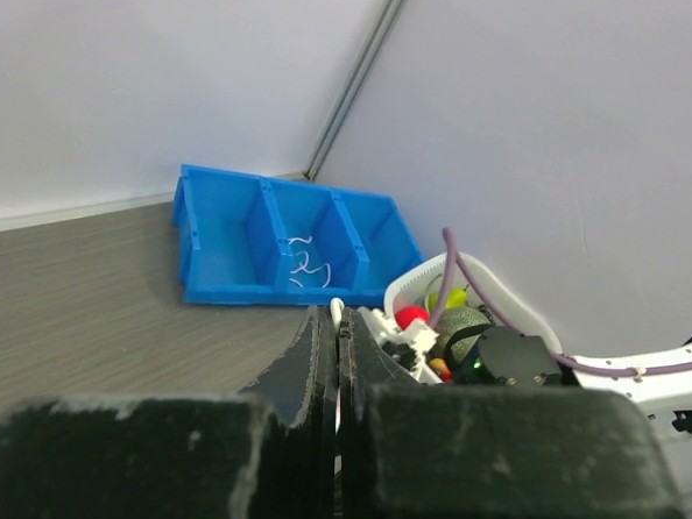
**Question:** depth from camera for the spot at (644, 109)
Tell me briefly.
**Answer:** Depth: 69.1 cm.

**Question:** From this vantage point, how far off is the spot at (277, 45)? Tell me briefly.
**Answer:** 82.3 cm from the camera.

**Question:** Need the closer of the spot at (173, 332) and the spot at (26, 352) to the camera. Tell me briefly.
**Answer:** Should be the spot at (26, 352).

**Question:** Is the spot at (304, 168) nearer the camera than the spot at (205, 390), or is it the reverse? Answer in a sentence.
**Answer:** The spot at (205, 390) is nearer the lens.

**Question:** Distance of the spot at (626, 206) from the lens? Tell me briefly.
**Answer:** Roughly 74.1 cm from the viewpoint.

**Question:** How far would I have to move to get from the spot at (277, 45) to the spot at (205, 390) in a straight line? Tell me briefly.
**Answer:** 60.4 cm or so.

